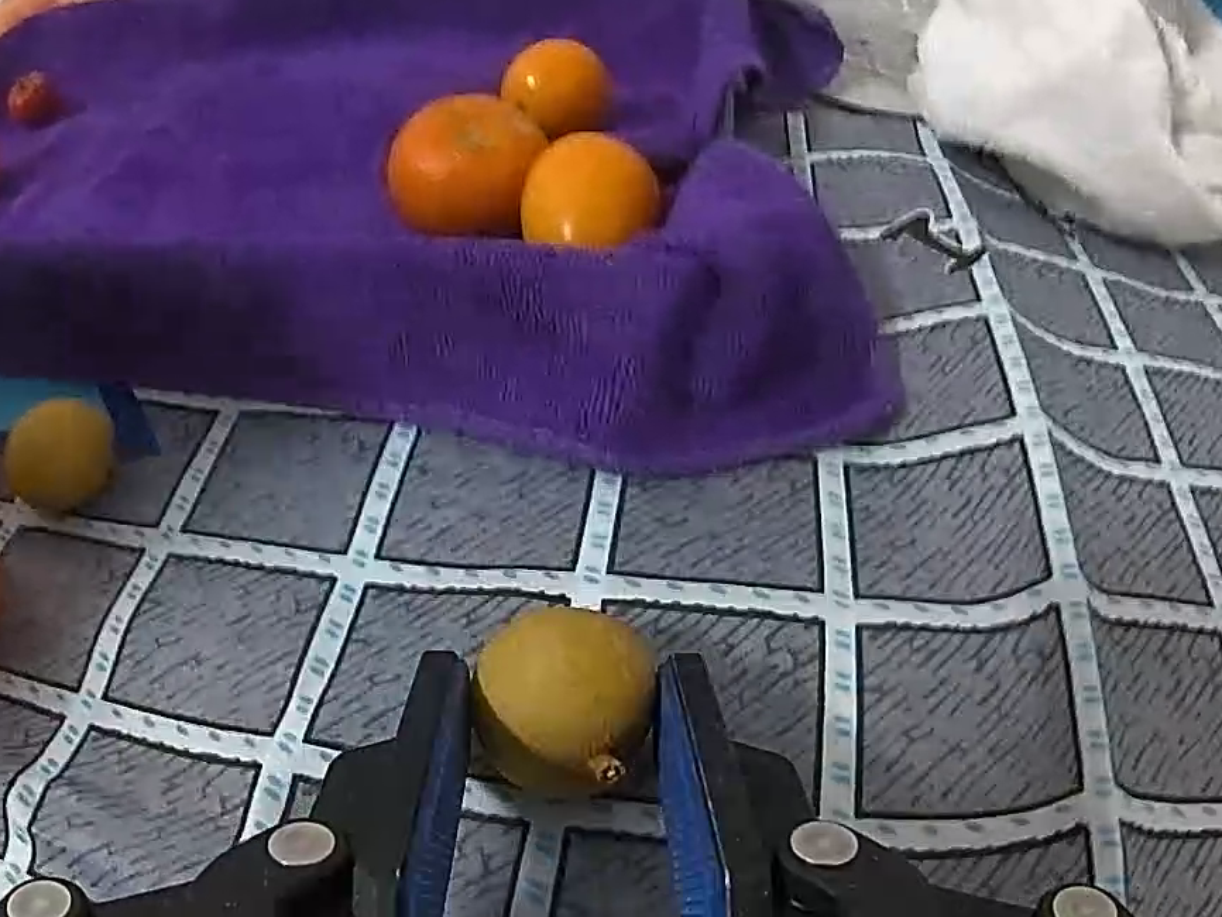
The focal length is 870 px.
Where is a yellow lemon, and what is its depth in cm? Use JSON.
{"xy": [567, 720], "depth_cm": 10.8}
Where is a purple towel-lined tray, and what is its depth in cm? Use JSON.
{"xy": [292, 332], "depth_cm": 17.3}
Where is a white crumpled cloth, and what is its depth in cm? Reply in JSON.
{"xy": [1109, 62], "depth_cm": 18.9}
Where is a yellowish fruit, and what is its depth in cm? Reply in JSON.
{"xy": [59, 454], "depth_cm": 15.9}
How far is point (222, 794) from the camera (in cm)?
12.4
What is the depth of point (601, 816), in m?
0.121
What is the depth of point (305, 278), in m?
0.165
